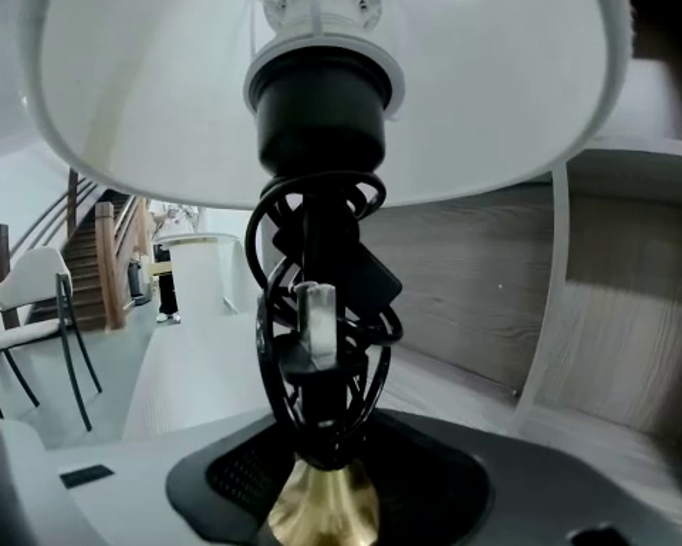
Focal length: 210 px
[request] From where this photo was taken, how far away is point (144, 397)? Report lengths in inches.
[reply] Approx. 7.4 in.
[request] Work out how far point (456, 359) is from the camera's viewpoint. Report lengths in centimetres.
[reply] Approx. 30.9 cm.
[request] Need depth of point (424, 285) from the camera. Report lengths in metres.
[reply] Approx. 0.367 m.
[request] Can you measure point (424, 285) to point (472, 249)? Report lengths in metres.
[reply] Approx. 0.103 m.
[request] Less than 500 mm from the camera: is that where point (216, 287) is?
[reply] Nope.
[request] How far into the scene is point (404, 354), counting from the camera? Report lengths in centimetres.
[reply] Approx. 35.4 cm.
